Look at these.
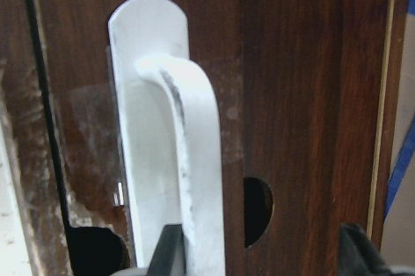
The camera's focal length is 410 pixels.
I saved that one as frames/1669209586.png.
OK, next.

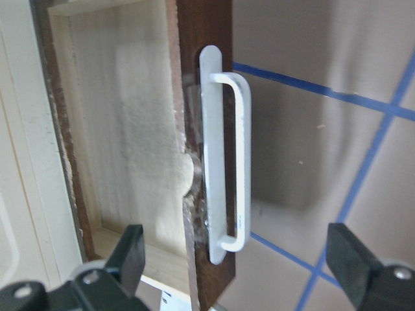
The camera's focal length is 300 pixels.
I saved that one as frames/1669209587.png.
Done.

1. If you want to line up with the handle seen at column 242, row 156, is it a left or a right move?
Right.
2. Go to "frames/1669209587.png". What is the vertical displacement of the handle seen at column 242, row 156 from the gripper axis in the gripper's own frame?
Up by 20mm.
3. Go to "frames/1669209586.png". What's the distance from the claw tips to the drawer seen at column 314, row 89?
Approx. 84mm.
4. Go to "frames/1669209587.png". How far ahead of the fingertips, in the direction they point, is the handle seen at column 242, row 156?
Approx. 87mm.
